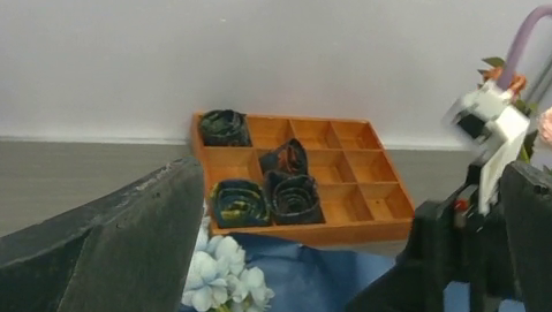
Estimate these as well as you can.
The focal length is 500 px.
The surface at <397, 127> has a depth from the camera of 102.2cm.
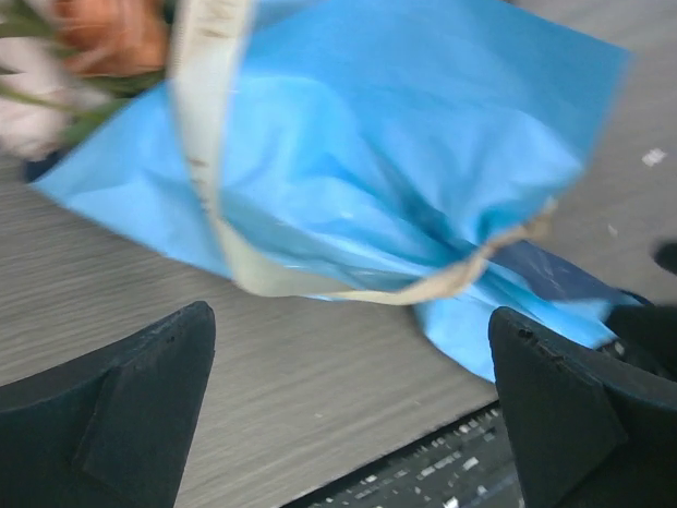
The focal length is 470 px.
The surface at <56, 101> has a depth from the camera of 20.5cm.
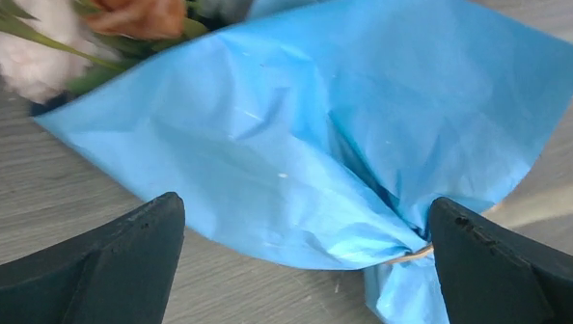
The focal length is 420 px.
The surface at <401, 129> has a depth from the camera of 23.7cm.
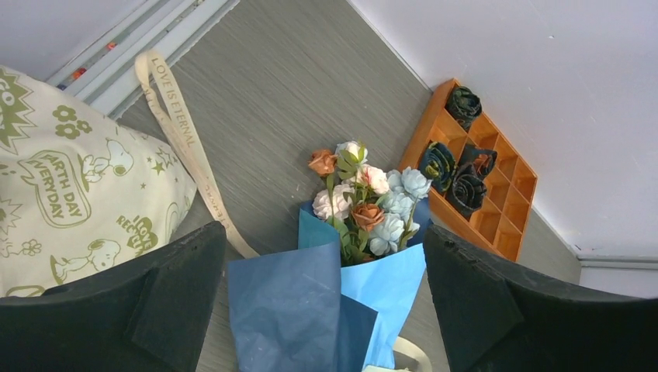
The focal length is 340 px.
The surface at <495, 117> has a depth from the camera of 73.2cm.
